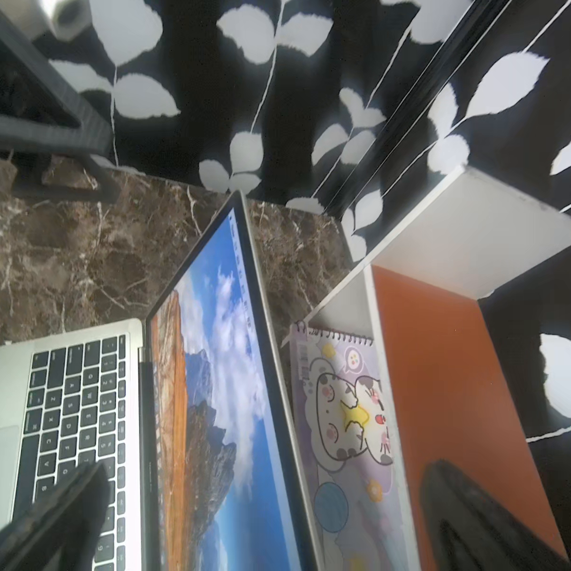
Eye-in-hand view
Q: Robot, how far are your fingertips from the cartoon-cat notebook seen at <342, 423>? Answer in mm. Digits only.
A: 294
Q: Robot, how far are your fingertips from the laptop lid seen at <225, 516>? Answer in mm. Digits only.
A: 126
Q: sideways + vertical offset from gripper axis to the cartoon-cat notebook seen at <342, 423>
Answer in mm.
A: right 90, down 196
